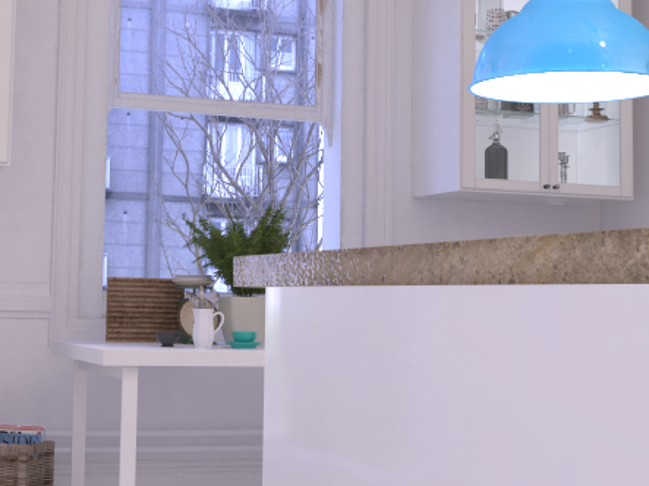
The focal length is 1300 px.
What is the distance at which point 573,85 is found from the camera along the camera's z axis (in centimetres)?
409

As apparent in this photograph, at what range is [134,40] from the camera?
17.3ft

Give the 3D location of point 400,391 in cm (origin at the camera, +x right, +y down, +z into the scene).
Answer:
(8, 16, 145)

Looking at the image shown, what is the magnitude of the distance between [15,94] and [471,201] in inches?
79.8

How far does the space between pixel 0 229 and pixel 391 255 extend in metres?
3.63

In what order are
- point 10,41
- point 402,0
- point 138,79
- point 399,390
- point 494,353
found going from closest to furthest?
point 494,353 → point 399,390 → point 10,41 → point 138,79 → point 402,0

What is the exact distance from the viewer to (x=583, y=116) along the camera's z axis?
5.49m

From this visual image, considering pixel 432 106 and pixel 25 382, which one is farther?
pixel 432 106

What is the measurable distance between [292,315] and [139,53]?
3.71 m

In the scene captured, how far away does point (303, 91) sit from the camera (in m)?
5.57

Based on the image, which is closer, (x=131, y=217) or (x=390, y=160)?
(x=390, y=160)

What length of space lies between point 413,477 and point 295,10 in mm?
4334

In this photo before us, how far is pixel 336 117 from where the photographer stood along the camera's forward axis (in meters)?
5.56

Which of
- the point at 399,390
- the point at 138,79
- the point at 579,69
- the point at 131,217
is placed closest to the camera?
the point at 399,390

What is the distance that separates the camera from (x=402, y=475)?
1.44 meters

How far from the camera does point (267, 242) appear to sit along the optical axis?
469cm

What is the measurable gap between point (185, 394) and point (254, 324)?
2.15 feet

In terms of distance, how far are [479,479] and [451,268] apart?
21cm

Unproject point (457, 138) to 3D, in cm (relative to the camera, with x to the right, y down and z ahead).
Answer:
(53, -42, 526)

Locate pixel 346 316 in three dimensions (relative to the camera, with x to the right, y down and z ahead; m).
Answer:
(0.03, 0.09, 1.58)

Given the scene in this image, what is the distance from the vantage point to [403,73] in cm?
560

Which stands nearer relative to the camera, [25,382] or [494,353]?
[494,353]

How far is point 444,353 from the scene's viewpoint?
53.9 inches
